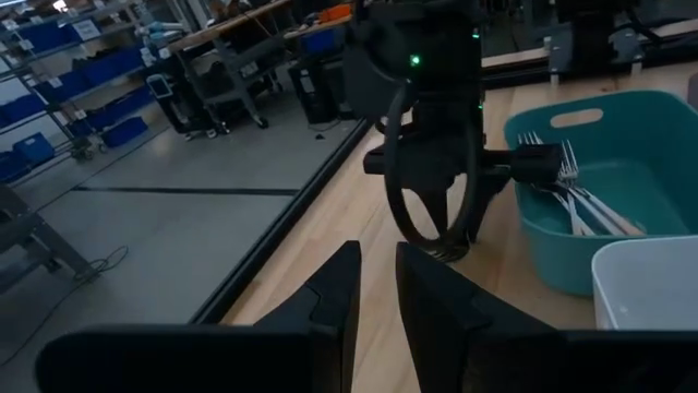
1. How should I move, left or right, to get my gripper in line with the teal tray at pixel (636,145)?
Right
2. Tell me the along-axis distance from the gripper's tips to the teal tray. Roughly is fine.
About 28 centimetres
